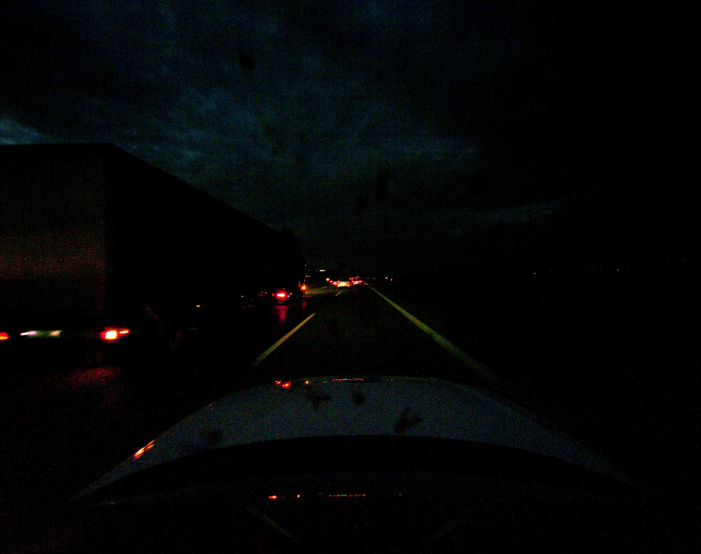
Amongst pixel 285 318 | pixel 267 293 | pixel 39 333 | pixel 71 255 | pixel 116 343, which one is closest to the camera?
pixel 39 333

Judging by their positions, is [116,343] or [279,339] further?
[279,339]

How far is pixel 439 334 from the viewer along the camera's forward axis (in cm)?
671

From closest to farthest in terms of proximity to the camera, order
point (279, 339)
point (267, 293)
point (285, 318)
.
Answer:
1. point (279, 339)
2. point (285, 318)
3. point (267, 293)

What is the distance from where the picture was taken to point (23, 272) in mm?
3428

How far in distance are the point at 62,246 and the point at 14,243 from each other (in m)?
0.54

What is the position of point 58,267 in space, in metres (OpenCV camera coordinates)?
(-4.32, -0.12, 3.81)

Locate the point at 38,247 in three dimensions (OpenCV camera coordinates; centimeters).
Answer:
(-433, -38, 359)

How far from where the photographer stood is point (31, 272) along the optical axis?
3.50m

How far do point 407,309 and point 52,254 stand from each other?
10.8m

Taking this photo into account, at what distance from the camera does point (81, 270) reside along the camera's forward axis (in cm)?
413

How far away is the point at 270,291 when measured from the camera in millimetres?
14223

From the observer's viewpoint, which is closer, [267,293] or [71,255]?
[71,255]

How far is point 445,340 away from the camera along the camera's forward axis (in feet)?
20.1

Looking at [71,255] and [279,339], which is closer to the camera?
[71,255]

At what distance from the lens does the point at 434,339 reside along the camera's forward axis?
623 centimetres

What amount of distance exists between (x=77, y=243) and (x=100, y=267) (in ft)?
1.71

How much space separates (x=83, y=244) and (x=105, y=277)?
24.9 inches

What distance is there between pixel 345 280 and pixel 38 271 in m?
31.6

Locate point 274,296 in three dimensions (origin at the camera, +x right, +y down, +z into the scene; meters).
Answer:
(-4.30, 1.10, 13.96)

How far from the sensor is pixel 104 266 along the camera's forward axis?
448cm

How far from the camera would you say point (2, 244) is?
3.24 m

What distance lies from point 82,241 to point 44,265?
2.14 ft
